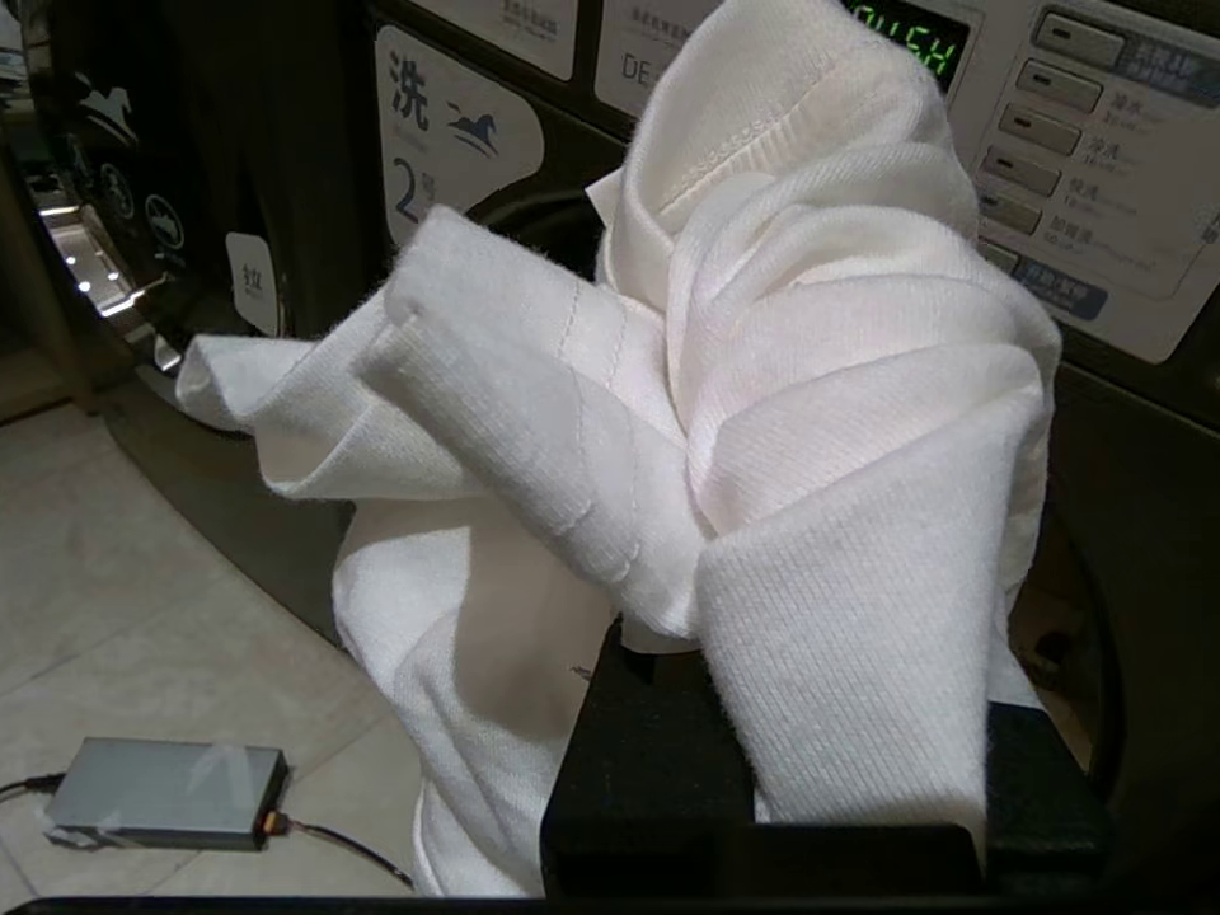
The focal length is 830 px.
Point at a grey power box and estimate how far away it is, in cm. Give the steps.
Pixel: (151, 792)
Endpoints: (166, 847), (168, 743)
Size in the image = √((168 - 166)² + (847 - 743)²) = 104 px
True size ≈ 10.9 cm
Depth = focal length · true size / size in the image = 830 · 10.9 / 104 = 87.0 cm
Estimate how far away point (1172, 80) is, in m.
0.260
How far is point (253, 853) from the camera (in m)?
0.905
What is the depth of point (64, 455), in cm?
125.8
